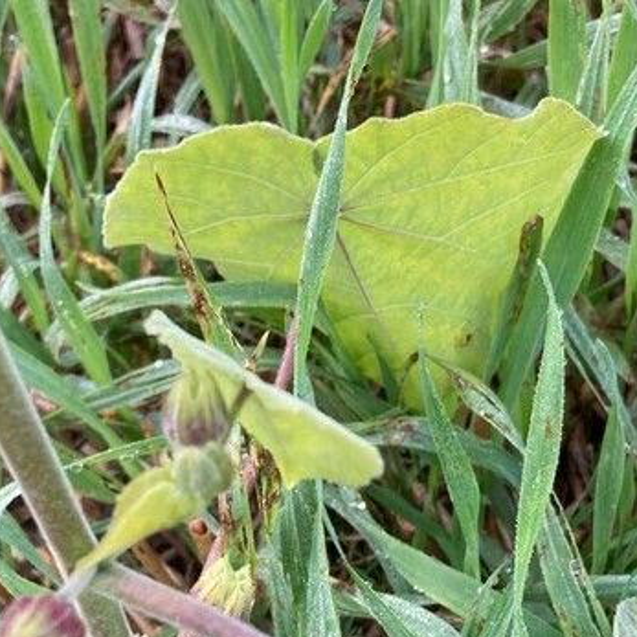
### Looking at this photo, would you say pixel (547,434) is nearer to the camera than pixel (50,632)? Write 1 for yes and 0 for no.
0

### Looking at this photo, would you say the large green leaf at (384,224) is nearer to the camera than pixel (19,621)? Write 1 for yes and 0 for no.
0

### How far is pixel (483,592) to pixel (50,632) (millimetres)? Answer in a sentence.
I'd say 179mm.

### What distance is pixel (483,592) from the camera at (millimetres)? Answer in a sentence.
I'd estimate 504mm.

